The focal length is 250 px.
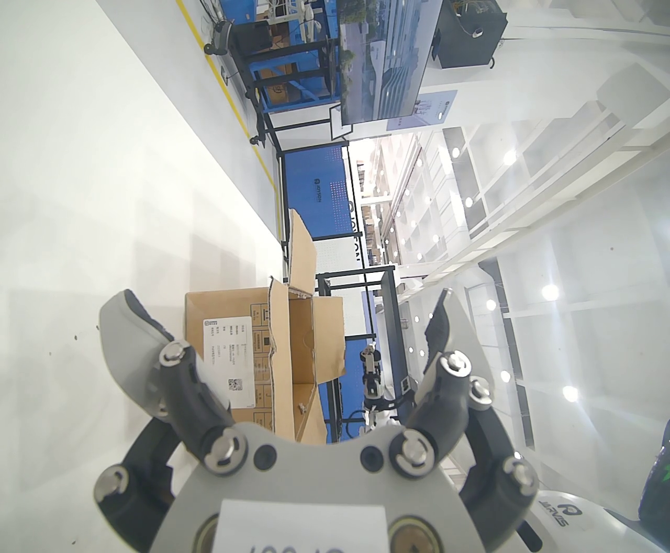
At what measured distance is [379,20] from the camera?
1881mm

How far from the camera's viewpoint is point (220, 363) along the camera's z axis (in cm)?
36.0

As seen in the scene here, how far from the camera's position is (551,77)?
280.9cm

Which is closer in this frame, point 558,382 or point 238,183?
point 238,183

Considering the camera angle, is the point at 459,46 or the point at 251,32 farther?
the point at 459,46

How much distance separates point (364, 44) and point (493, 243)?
12.977ft

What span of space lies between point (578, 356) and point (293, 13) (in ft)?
18.620

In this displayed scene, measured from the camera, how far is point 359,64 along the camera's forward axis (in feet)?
7.297

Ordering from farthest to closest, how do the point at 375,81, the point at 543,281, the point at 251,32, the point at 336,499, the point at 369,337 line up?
the point at 543,281 → the point at 369,337 → the point at 375,81 → the point at 251,32 → the point at 336,499

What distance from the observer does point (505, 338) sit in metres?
4.518

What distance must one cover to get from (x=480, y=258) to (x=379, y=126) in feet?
10.594

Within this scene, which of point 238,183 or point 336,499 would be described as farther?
point 238,183

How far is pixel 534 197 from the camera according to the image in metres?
3.802

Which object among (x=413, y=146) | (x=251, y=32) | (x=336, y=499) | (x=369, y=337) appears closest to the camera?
(x=336, y=499)

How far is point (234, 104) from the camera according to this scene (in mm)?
2263

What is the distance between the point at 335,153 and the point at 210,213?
3.746 meters

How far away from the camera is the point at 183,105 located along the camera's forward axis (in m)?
1.463

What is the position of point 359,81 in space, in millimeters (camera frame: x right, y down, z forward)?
(384, -1949, 2374)

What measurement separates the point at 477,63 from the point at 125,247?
13.824ft

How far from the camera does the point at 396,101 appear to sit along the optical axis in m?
2.625

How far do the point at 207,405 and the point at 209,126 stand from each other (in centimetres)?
218.9

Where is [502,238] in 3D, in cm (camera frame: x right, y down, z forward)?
(327.8, -76.1, 438.4)

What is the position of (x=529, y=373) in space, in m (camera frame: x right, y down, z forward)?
(3.609, 1.590, 4.120)
